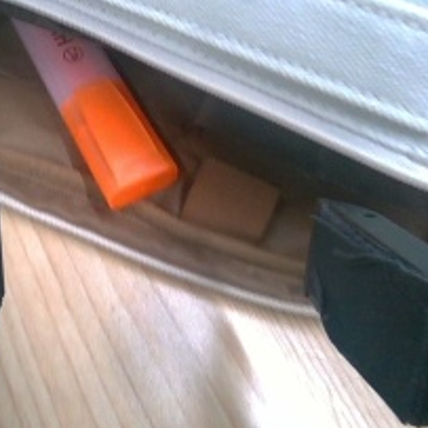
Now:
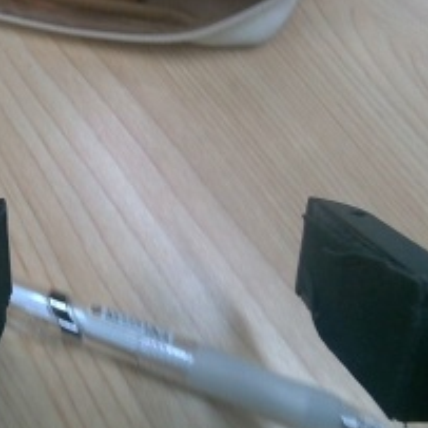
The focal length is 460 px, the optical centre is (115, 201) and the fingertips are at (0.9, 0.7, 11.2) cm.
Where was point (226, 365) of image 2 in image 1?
out of view
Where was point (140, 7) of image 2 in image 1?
[265, 255]
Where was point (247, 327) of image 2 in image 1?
out of view
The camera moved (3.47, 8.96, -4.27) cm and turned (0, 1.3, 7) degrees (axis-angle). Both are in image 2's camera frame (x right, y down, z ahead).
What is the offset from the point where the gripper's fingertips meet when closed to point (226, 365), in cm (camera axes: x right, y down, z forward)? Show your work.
Match in image 1: out of view, so can't triangulate
Depth ≈ 12.1 cm
Right of the camera = (x - centre x) · depth / focal length = (226 - 115) · 12.1 / 460 = 2.9 cm
Down from the camera = (y - centre y) · depth / focal length = (365 - 201) · 12.1 / 460 = 4.3 cm
Offset = (right, down, depth) - fingertips = (2.9, 4.3, 12.1) - (0.9, 0.7, 11.2) = (2.0, 3.6, 0.9) cm
Is that point where the fingertips would close? no
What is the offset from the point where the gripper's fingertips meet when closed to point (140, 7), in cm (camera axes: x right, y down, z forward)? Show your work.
Match in image 1: (265, 255)
Lens distortion: small
With the camera's turn undone = (265, 255) rotated by (0, -1.3, -7) degrees = (259, 237)
Parallax in y = 237 - 7 = 230 px
Pixels from centre = 237 - 201 = 36 px
Depth = (focal length · move down - pixels from centre · move ahead) / parallax = (460 · 8.96 - 36 · (-4.27)) / 230 = (4121.6 - (-153.72)) / 230 = 4275.32 / 230 = 18.6 cm
Right of the camera = (x - centre x) · depth / focal length = (140 - 115) · 18.6 / 460 = 1.0 cm
Down from the camera = (y - centre y) · depth / focal length = (7 - 201) · 18.6 / 460 = -7.8 cm
Offset = (right, down, depth) - fingertips = (1.0, -7.8, 18.6) - (0.9, 0.7, 11.2) = (0.1, -8.5, 7.4) cm
Is that point where the fingertips would close? no
